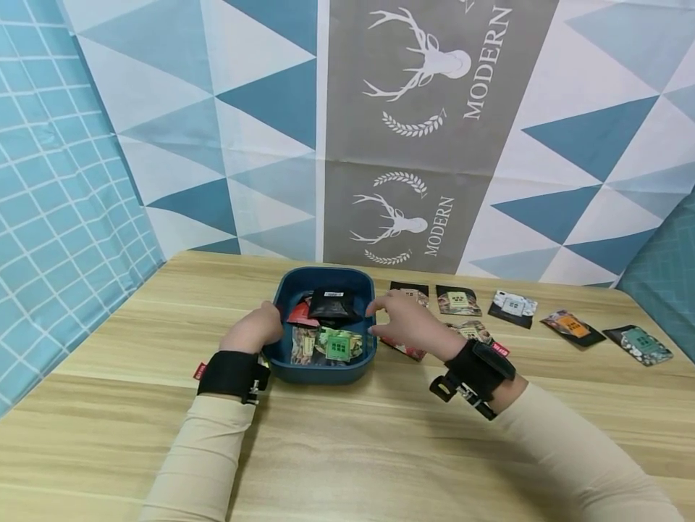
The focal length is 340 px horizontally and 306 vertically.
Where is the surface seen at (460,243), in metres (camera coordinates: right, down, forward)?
(0.235, -0.039, 0.691)

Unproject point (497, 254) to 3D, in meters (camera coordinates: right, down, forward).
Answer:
(0.314, -0.015, 0.691)

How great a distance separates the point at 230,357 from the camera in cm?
38.2

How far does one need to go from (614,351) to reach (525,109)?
47.3 cm

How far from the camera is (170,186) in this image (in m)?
0.660

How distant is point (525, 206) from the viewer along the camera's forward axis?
24.21 inches

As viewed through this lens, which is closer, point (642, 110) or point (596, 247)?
point (642, 110)

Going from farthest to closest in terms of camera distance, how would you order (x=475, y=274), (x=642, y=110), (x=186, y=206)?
(x=186, y=206) → (x=475, y=274) → (x=642, y=110)

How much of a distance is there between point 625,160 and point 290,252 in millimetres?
637

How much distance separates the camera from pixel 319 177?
0.628m

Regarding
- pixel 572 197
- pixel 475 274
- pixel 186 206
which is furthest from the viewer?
pixel 186 206

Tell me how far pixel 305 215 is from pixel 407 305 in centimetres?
35.2

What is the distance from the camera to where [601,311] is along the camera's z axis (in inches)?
25.25

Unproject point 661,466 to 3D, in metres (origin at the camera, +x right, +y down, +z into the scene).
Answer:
(0.387, 0.281, 0.400)

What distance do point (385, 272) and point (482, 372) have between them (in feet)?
1.365

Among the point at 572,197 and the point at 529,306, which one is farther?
the point at 529,306

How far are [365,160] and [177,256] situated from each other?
1.548 ft

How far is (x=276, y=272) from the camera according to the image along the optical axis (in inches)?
28.15

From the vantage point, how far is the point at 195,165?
0.635m

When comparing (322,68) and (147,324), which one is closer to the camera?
(322,68)

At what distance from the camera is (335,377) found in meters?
0.482

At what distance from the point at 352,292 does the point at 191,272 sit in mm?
339

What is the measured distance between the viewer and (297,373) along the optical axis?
48.4 cm
